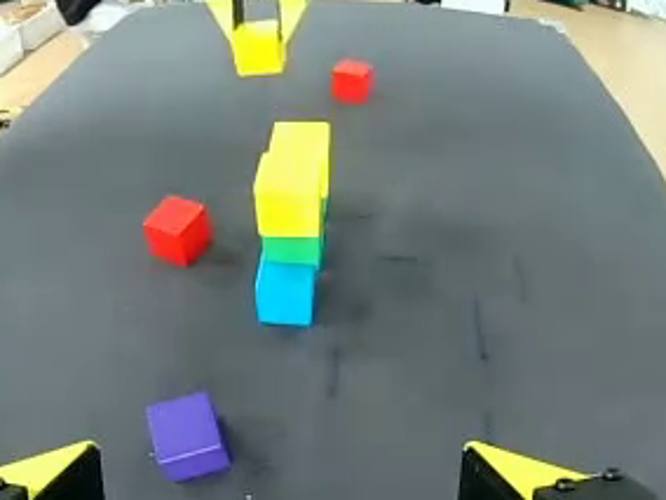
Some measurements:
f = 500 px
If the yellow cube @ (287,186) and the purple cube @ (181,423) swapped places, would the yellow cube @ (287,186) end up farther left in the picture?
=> Yes.
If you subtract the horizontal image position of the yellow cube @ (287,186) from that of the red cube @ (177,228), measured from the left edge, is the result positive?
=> No.
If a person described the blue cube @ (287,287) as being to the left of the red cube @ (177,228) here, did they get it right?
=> No.
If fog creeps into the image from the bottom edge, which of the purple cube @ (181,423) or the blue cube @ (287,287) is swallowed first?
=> The purple cube.
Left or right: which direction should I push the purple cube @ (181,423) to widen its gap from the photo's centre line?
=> Left.
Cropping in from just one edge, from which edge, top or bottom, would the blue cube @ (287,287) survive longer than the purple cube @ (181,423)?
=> Bottom.
